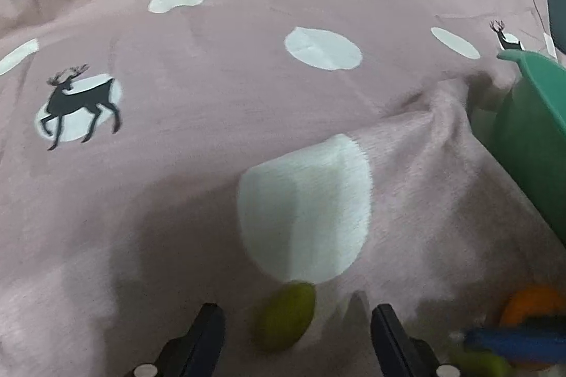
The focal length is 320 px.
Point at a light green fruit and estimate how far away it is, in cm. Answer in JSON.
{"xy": [286, 316], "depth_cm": 11.8}
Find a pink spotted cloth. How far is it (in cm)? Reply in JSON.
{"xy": [291, 59], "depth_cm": 22.2}
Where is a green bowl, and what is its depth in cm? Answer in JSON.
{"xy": [555, 136], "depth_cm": 12.1}
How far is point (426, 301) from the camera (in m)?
0.14
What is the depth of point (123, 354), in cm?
10.1
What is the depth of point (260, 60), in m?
0.21
